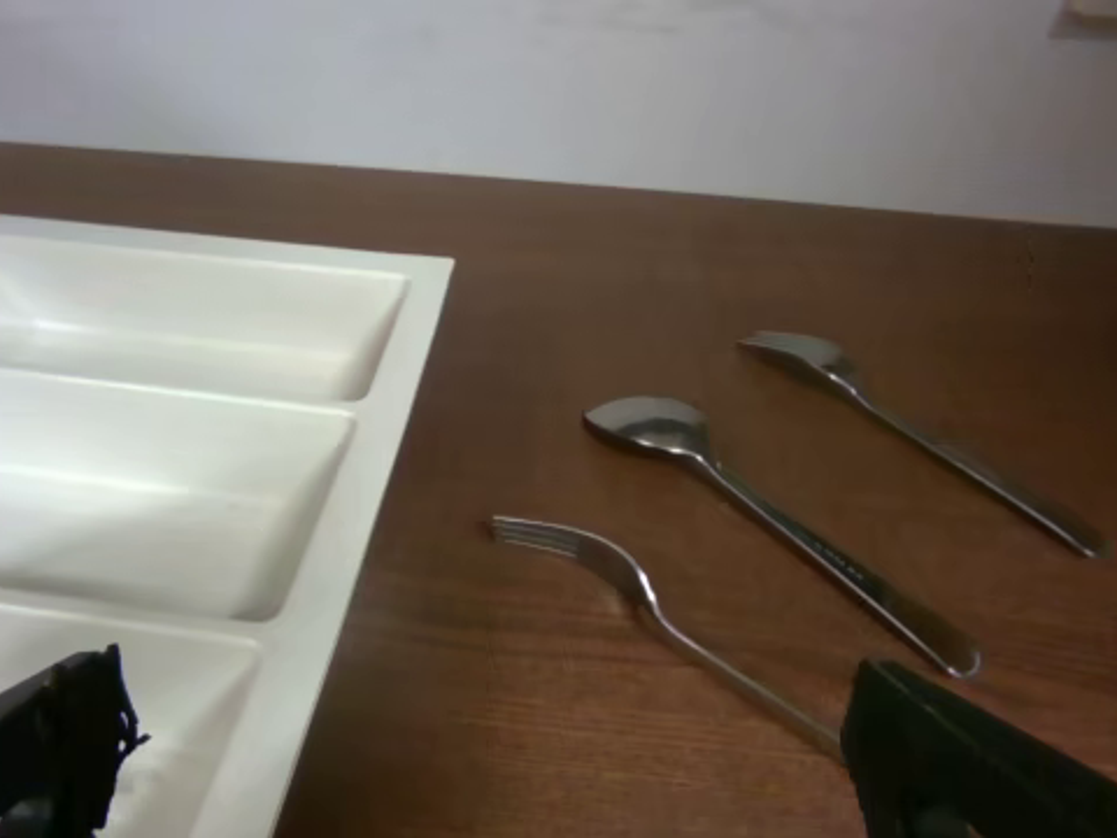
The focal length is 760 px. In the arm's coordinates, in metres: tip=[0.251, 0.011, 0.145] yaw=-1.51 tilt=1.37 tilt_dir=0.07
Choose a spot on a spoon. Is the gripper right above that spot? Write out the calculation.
Spoon: at (643, 422)
Where the gripper would land: below the picture
Gap right in the picture ≈ 0.072 m
Gap up in the picture ≈ 0.231 m
Picture right, in the arm's axes = (cos(yaw), sin(yaw)) = (cos(-1.51), sin(-1.51)) = (0.061, -0.998)
Picture up, in the arm's axes = (-sin(yaw), cos(yaw)) = (0.998, 0.061)
Move = gap right × picture right + gap up × picture up = 0.072 × (0.061, -0.998) + 0.231 × (0.998, 0.061) = (0.235, -0.058) m
Goal = tip + move = (0.251, 0.011) + (0.235, -0.058) = (0.486, -0.047) m
Length of the move = √(0.235² + (-0.058)²) = 0.242 m
Lined up (within 0.02 m)? 0.242 ≥ 0.02, so no
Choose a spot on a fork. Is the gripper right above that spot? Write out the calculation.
Fork: at (804, 352)
Where the gripper would land: below the picture
Gap right in the picture ≈ 0.168 m
Gap up in the picture ≈ 0.291 m
Picture right, in the arm's axes = (cos(yaw), sin(yaw)) = (cos(-1.51), sin(-1.51)) = (0.061, -0.998)
Picture up, in the arm's axes = (-sin(yaw), cos(yaw)) = (0.998, 0.061)
Move = gap right × picture right + gap up × picture up = 0.168 × (0.061, -0.998) + 0.291 × (0.998, 0.061) = (0.301, -0.150) m
Goal = tip + move = (0.251, 0.011) + (0.301, -0.150) = (0.552, -0.139) m
Length of the move = √(0.301² + (-0.150)²) = 0.336 m
Lined up (within 0.02 m)? 0.336 ≥ 0.02, so no
